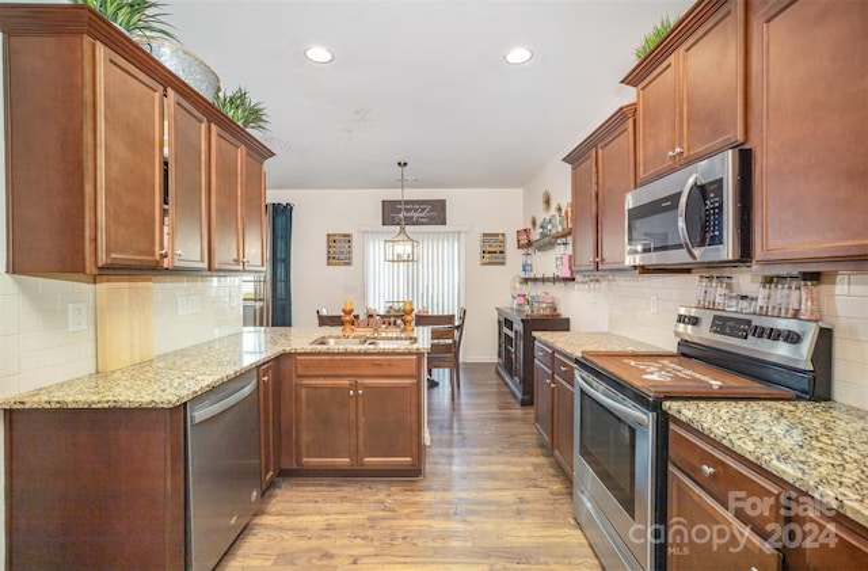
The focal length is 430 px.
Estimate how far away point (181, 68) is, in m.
2.05
